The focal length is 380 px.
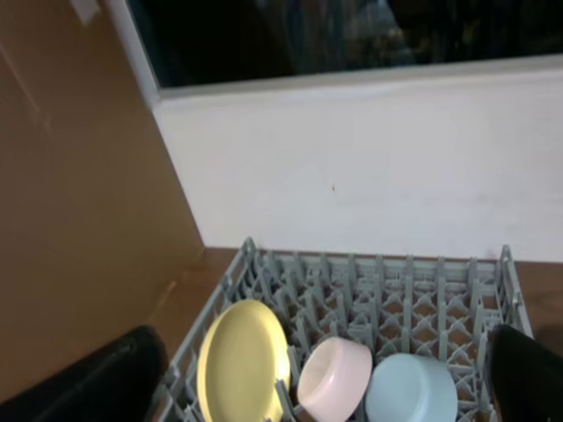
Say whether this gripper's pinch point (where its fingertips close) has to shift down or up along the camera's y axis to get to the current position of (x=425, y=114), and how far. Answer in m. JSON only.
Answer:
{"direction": "up", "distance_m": 0.196}

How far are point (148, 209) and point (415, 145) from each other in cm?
52.9

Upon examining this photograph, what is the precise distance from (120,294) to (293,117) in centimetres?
45.4

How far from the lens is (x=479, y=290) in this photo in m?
0.593

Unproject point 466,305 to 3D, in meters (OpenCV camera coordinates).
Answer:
(0.322, 0.165, 0.634)

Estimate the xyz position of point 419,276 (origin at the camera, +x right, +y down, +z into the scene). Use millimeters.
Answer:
(264, 125, 706)

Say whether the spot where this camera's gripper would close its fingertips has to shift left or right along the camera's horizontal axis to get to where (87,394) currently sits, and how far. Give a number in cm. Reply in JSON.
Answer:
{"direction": "left", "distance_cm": 4.2}

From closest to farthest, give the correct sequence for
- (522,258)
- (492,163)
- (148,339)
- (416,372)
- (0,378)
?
(148,339) < (416,372) < (0,378) < (492,163) < (522,258)

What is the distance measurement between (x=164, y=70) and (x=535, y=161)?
713 mm

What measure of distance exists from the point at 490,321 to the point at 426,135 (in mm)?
327

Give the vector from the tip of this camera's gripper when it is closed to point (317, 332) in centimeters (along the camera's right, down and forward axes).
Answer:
(5.4, 17.5, 55.7)

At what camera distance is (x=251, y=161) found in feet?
2.558

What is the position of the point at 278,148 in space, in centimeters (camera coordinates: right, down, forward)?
(-0.4, -12.1, 74.4)

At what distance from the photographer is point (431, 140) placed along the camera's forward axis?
0.636 m

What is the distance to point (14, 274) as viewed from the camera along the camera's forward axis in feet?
1.822

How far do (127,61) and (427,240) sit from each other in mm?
672

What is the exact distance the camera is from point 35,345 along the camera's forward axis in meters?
0.582

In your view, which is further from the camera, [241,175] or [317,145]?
[241,175]

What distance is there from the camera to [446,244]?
0.737 meters

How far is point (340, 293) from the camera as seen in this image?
2.157 ft

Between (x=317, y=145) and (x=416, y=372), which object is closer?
(x=416, y=372)

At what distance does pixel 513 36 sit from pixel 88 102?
2.277 feet

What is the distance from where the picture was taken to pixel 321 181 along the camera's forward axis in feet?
2.464

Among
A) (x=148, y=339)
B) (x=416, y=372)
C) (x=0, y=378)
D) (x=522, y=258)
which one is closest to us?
(x=148, y=339)

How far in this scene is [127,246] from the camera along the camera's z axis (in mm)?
738

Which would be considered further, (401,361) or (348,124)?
(348,124)

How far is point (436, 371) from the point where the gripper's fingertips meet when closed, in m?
0.432
